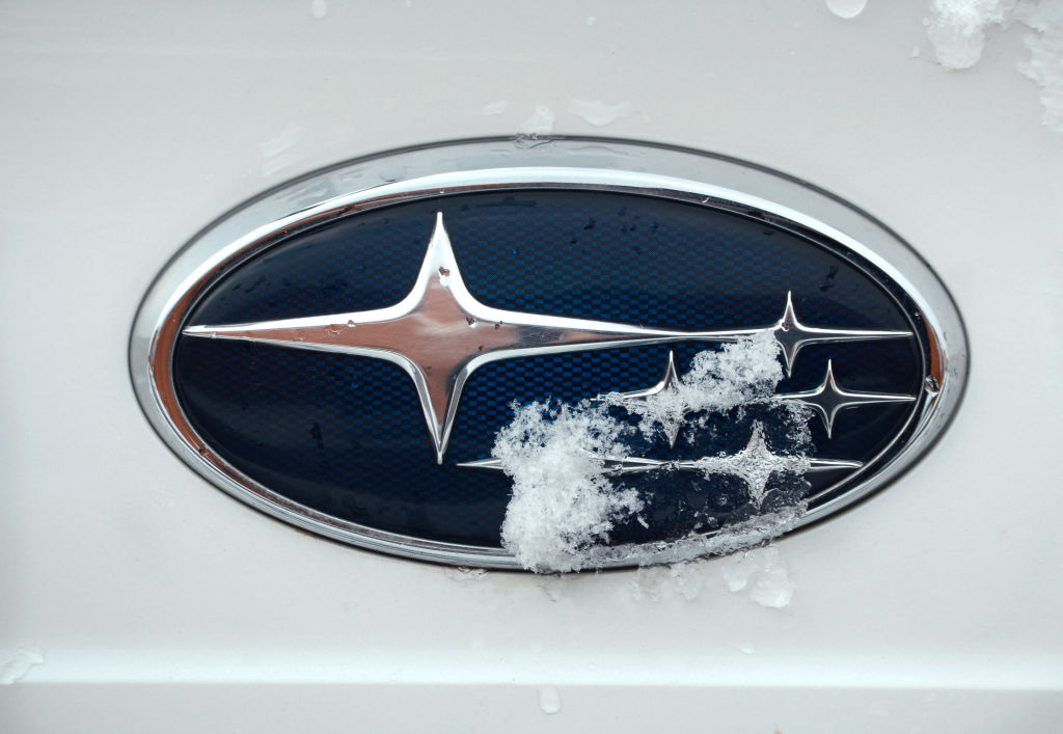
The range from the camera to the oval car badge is 11.9 cm.
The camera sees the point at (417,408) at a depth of 12.2 cm.
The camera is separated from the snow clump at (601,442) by 12.4 cm.
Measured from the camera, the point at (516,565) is 12.9 cm away.
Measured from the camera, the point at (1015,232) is 11.8 cm away.
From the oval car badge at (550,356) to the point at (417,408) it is 2.4 cm.
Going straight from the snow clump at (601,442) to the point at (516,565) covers 2.7 cm.
